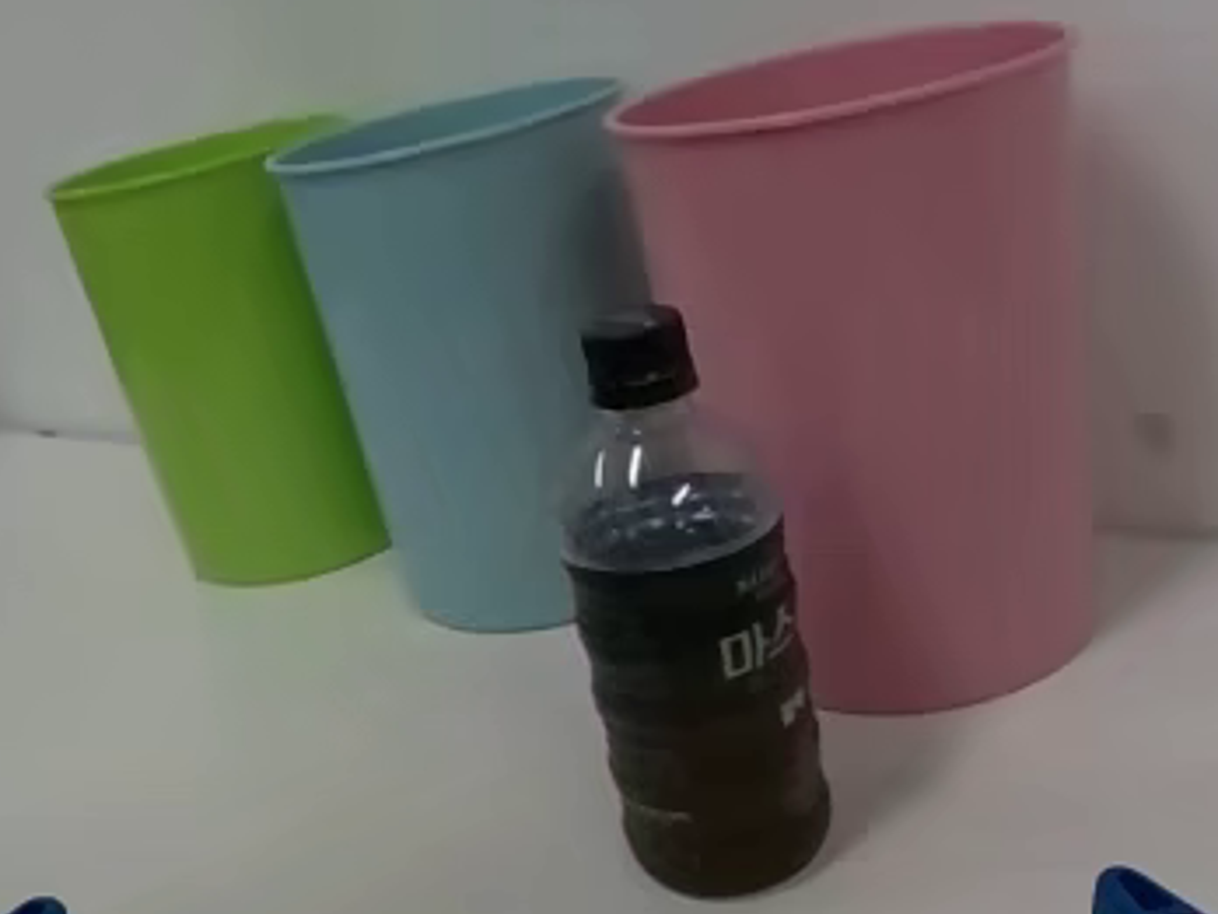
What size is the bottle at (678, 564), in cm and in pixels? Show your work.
True size: about 18.5 cm
Edges: (631, 313), (740, 895)
Size in the image = sqrt((740 - 631)^2 + (895 - 313)^2) = 592 px
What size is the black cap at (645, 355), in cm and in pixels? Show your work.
True size: about 2.8 cm
Edges: (589, 369), (688, 346)
Size in the image = sqrt((688 - 589)^2 + (369 - 346)^2) = 102 px
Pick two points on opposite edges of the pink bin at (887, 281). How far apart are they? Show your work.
True size: about 26.7 cm
Edges: (830, 46), (1005, 691)
Size in the image = sqrt((1005 - 830)^2 + (691 - 46)^2) = 668 px
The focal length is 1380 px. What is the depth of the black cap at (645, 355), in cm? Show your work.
Distance = focal length * true size / size in the image = 1380 * 2.8 / 102 = 37.9 cm
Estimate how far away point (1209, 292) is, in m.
0.538
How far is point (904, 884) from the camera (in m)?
0.426
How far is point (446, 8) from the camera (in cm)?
69.7
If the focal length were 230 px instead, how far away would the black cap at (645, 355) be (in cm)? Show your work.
Distance = focal length * true size / size in the image = 230 * 2.8 / 102 = 6.3 cm
